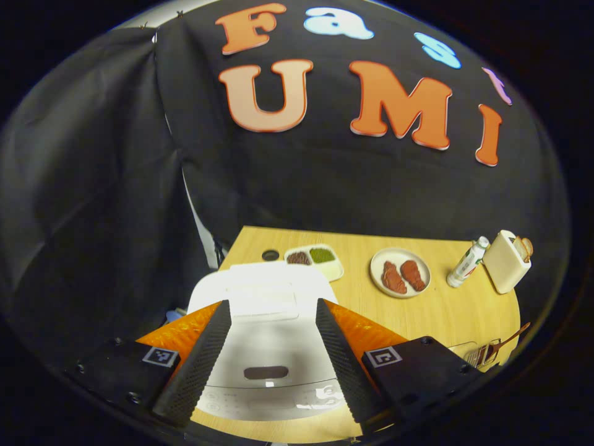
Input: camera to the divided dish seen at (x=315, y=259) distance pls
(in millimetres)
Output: 578 millimetres
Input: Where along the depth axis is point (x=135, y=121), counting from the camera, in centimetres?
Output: 46.6 centimetres
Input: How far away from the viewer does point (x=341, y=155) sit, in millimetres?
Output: 611 millimetres
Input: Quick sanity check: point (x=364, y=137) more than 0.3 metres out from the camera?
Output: Yes
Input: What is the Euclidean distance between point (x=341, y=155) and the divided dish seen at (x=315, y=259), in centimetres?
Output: 38.4 centimetres
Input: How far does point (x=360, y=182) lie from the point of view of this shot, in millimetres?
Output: 645 millimetres
